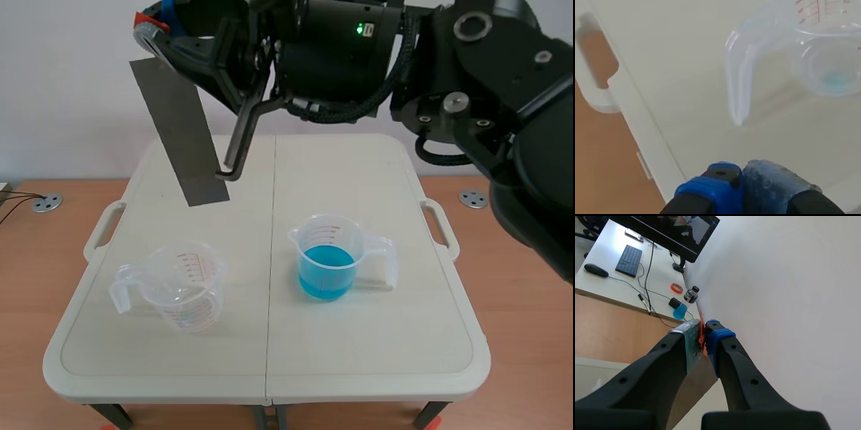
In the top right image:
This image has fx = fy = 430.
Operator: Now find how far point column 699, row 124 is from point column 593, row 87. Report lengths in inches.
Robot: roughly 5.0 in
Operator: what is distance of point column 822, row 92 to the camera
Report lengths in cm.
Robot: roughly 35.3 cm
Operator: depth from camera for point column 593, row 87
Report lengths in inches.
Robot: roughly 16.5 in
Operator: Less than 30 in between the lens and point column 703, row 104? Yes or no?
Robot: yes
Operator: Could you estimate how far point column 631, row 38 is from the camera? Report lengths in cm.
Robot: roughly 43.1 cm
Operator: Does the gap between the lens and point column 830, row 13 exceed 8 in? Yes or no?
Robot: yes
